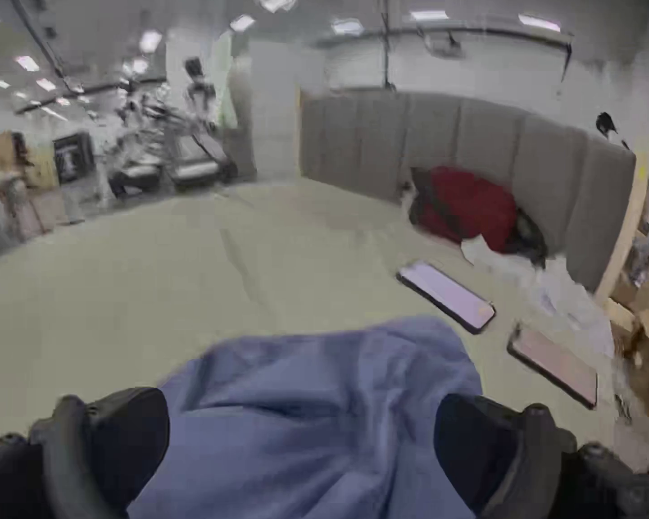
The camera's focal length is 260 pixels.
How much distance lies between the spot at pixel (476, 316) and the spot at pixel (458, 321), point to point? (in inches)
1.3 in
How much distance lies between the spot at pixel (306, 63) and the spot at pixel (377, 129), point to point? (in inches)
106.0 in
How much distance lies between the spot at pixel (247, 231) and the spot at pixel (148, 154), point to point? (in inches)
124.9 in
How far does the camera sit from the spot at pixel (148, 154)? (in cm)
259.5 cm
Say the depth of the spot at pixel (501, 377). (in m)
0.235 m
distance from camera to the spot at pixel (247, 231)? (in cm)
55.6 cm
